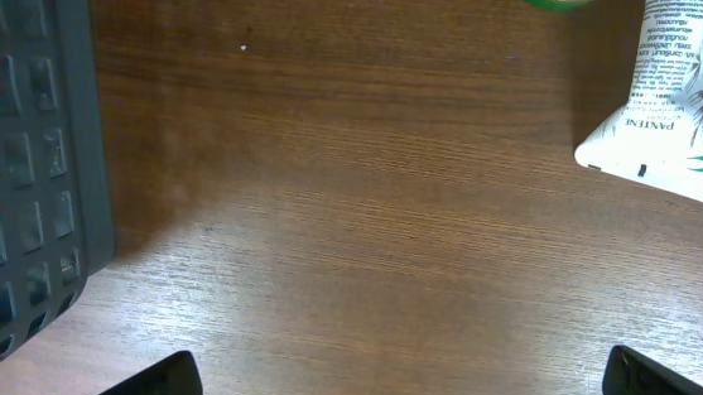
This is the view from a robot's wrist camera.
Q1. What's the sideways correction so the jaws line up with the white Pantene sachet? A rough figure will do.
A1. right: 126 mm

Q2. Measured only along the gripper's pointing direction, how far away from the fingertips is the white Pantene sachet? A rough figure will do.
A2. 131 mm

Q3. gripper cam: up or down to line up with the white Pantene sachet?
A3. up

